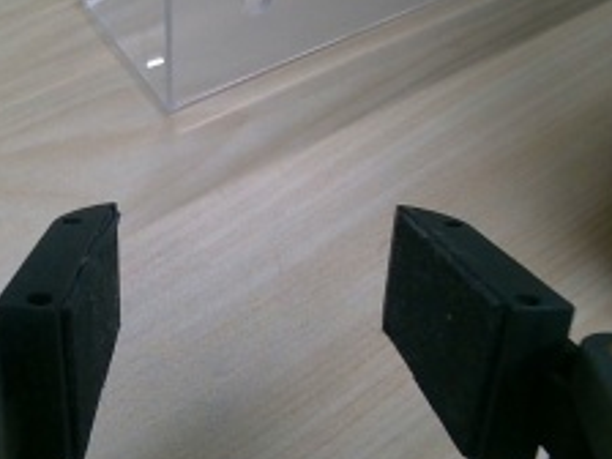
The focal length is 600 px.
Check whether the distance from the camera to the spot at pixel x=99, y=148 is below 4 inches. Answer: nope
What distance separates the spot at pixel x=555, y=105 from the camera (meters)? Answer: 0.215
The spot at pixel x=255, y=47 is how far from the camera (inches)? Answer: 7.3
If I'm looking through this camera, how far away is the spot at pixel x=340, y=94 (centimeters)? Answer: 20.1
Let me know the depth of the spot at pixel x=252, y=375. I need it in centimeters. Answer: 14.2
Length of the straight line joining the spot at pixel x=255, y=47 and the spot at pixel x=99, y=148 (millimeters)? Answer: 57
